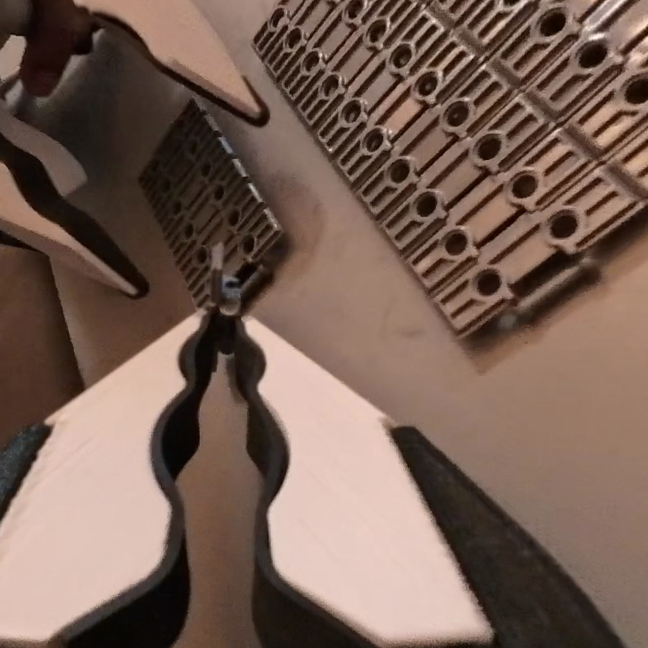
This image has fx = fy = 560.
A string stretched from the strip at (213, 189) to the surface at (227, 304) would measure 5.3 cm.
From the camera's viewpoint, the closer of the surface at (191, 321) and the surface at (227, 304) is the surface at (191, 321).
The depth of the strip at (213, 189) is 17.9 cm.
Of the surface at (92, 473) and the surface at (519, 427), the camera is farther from the surface at (519, 427).
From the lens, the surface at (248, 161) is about 18.2 cm away.
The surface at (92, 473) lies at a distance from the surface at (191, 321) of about 5.0 cm.
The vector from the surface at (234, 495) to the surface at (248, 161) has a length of 10.4 cm.
